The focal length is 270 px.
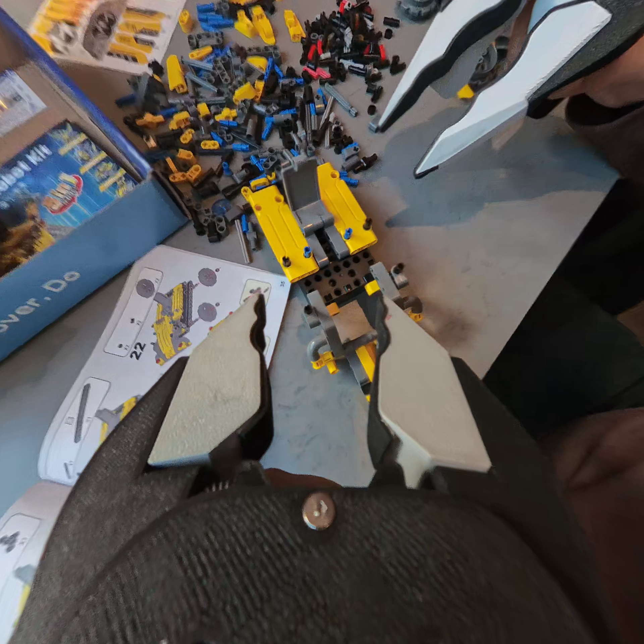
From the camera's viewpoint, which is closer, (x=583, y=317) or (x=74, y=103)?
(x=74, y=103)

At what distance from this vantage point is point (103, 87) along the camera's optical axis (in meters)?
0.249

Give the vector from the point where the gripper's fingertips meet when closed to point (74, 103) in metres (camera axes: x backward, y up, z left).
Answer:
(-0.087, 0.179, 0.219)

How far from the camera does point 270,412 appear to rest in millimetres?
81

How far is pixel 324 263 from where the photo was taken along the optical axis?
192mm

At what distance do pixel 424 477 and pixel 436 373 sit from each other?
32 mm

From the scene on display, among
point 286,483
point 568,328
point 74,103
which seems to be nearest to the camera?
point 286,483

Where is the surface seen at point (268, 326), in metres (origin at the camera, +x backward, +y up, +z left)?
(-0.211, -0.004, 0.041)

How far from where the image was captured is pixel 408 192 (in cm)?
24.1

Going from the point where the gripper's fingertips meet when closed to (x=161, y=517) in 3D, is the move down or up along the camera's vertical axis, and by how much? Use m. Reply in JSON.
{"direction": "down", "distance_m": 0.051}

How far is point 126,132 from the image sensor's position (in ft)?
0.787

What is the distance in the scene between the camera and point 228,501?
0.167 feet

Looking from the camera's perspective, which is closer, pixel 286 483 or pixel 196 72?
pixel 286 483

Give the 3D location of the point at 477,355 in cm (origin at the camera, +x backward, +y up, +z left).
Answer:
(-21.6, -2.6, -12.4)

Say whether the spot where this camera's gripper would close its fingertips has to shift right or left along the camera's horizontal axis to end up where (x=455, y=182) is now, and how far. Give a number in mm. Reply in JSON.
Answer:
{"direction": "right", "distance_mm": 122}

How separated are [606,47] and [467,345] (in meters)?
0.175

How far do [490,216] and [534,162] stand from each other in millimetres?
75

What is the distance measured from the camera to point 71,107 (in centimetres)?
23.9

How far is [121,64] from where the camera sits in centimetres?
25.5

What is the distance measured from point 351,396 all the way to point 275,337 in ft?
0.240

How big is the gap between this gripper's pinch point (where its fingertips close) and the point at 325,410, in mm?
95

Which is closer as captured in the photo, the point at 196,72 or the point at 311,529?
the point at 311,529

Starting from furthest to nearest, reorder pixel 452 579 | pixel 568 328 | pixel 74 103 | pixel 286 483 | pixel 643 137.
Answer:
pixel 568 328 → pixel 74 103 → pixel 643 137 → pixel 286 483 → pixel 452 579

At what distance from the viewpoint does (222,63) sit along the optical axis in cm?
25.0

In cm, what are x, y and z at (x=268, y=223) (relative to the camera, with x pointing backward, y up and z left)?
(-19.5, 7.1, 3.8)

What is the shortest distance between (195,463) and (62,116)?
0.339 metres

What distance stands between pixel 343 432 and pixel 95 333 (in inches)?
7.95
